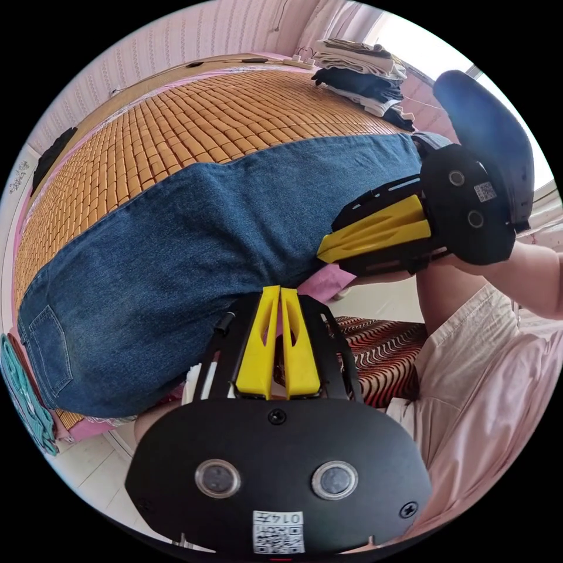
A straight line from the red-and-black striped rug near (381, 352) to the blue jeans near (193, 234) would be 42.2 cm long.
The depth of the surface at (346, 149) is 28.8 cm.
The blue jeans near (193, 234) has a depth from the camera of 20.1 cm.
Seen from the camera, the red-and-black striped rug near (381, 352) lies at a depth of 31.6 cm.
